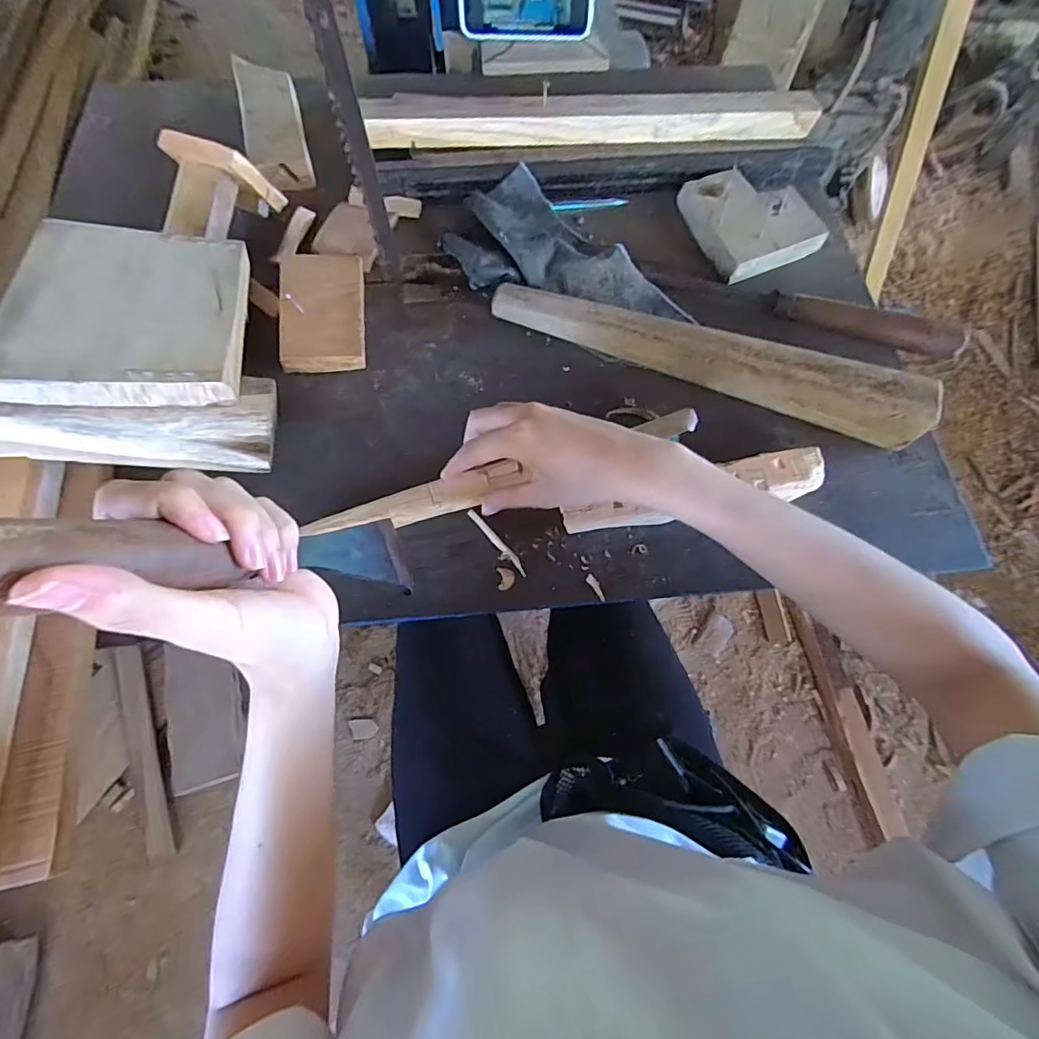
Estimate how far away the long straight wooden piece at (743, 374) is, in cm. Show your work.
Opposite edges: (493, 315), (942, 414)
Real size ≈ 38.6 cm
Apparent size = √((942 - 493)² + (414 - 315)²) = 460 px
Focal length ≈ 520 px
Distance from the camera = focal length · real size / apparent size = 520 · 38.6 / 460 = 43.6 cm
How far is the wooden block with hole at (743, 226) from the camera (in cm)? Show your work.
Opposite edges: (698, 247), (800, 193)
Real size ≈ 11.4 cm
Apparent size = √((800 - 698)² + (247 - 193)²) = 115 px
Distance from the camera = focal length · real size / apparent size = 520 · 11.4 / 115 = 51.5 cm
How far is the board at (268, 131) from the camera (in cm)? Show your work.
Opposite edges: (258, 65), (286, 192)
Real size ≈ 13.6 cm
Apparent size = √((286 - 258)² + (192 - 65)²) = 130 px
Distance from the camera = focal length · real size / apparent size = 520 · 13.6 / 130 = 54.4 cm
